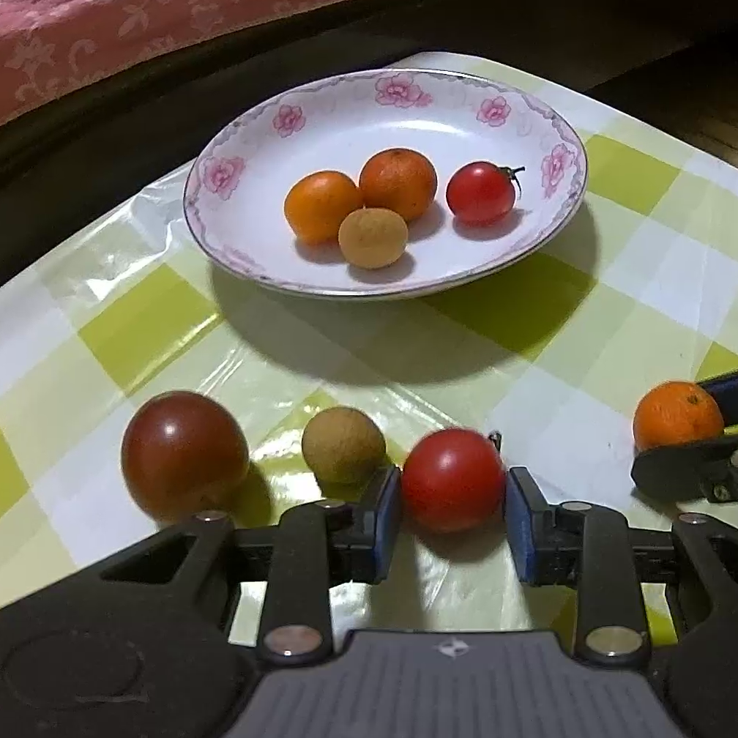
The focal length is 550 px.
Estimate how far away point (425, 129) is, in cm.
28.5
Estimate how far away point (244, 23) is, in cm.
26.5
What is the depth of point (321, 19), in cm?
29.7
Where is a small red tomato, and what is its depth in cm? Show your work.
Position in the image: (454, 472)
Edges: (400, 480), (504, 480)
Size in pixels = 504 − 400 = 104 px
Physical size ≈ 2.9 cm
Distance from the camera = focal length × physical size ÷ size in pixels = 550 × 2.9 ÷ 104 = 15.3 cm
